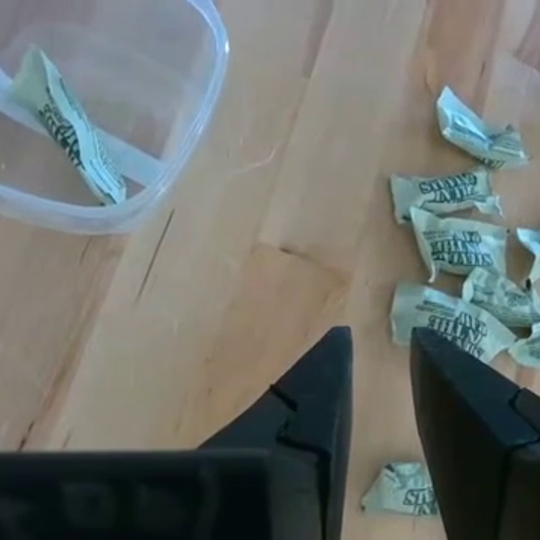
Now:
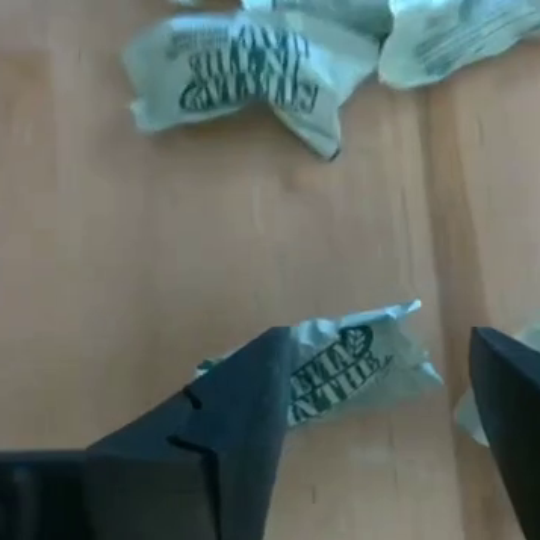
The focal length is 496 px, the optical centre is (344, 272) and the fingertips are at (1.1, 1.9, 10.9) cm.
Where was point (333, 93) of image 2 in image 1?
[488, 355]
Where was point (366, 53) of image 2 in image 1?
[508, 340]
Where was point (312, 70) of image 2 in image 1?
[485, 343]
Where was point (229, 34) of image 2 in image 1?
[454, 313]
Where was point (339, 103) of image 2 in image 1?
[489, 360]
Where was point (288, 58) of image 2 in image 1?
[477, 335]
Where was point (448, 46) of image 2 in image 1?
out of view
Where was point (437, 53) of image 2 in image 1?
[539, 346]
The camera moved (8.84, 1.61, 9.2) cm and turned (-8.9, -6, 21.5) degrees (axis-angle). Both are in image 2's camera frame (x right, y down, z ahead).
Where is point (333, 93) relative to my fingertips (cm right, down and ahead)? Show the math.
Same point in image 1: (488, 355)
Lens distortion: small
Without the rotation = (488, 355) rotated by (8.9, 6, -21.5) degrees = (551, 210)
Parallax in x = 551 - 333 = 218 px
Pixels from centre = 551 - 344 = 207 px
Depth = (focal length * move right - pixels from centre * move ahead) / parallax = (496 * 8.84 - 207 * 9.2) / 218 = (4384.64 - 1904.4) / 218 = 2480.24 / 218 = 11.4 cm
Right of the camera = (x - centre x) * depth / focal length = (333 - 344) * 11.4 / 496 = -0.3 cm
Down from the camera = (y - centre y) * depth / focal length = (93 - 272) * 11.4 / 496 = -4.1 cm
From the fingertips = (right, down, depth) - fingertips = (-0.3, -4.1, 11.4) - (1.1, 1.9, 10.9) = (-1.4, -6.0, 0.5) cm
Between the fingers? no
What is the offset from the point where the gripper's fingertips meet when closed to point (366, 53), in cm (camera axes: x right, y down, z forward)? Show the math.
Same point in image 1: (508, 340)
Lens distortion: small
Without the rotation = (508, 340) rotated by (8.9, 6, -21.5) degrees = (567, 188)
Parallax in x = 567 - 366 = 201 px
Pixels from centre = 567 - 344 = 223 px
Depth = (focal length * move right - pixels from centre * move ahead) / parallax = (496 * 8.84 - 223 * 9.2) / 201 = (4384.64 - 2051.6) / 201 = 2333.04 / 201 = 11.6 cm
Right of the camera = (x - centre x) * depth / focal length = (366 - 344) * 11.6 / 496 = 0.5 cm
Down from the camera = (y - centre y) * depth / focal length = (53 - 272) * 11.6 / 496 = -5.1 cm
From the fingertips = (right, down, depth) - fingertips = (0.5, -5.1, 11.6) - (1.1, 1.9, 10.9) = (-0.6, -7.0, 0.7) cm
Between the fingers? no
